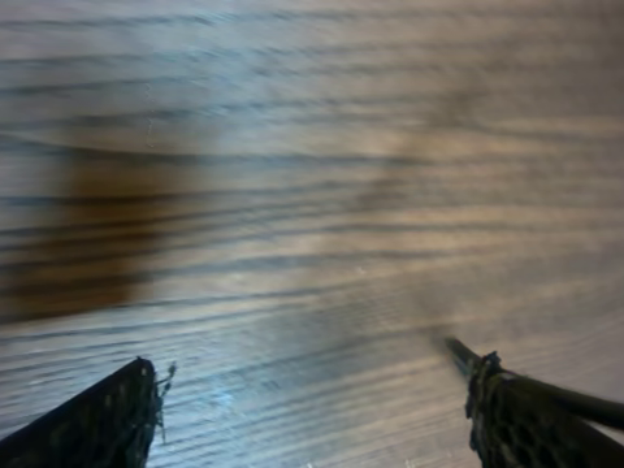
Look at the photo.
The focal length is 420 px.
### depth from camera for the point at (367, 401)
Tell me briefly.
The camera is 6.0 inches from the point at (367, 401).

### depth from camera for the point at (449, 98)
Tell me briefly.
The camera is 5.5 inches from the point at (449, 98).

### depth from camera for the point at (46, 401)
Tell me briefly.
The camera is 4.5 inches from the point at (46, 401).

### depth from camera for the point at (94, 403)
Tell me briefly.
The camera is 2.8 inches from the point at (94, 403).

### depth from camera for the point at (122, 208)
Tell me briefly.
The camera is 4.4 inches from the point at (122, 208).

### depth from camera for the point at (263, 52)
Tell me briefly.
The camera is 4.6 inches from the point at (263, 52).

